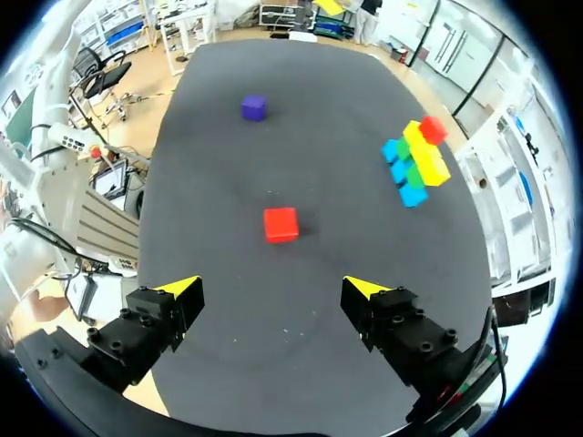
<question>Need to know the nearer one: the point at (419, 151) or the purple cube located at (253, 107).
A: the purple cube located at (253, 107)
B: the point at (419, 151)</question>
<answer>B</answer>
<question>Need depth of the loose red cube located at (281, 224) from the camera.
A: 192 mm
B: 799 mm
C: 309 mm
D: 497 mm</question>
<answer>A</answer>
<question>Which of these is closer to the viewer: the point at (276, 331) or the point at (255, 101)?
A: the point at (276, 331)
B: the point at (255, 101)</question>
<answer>A</answer>
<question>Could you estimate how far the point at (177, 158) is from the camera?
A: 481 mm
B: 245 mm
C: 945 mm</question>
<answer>B</answer>
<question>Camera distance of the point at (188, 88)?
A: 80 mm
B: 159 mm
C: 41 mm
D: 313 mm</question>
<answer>D</answer>
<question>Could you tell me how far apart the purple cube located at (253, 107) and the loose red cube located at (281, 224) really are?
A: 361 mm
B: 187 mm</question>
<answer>B</answer>
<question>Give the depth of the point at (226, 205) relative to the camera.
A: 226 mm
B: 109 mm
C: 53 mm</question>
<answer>A</answer>
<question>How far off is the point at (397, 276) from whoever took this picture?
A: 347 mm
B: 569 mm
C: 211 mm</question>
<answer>C</answer>
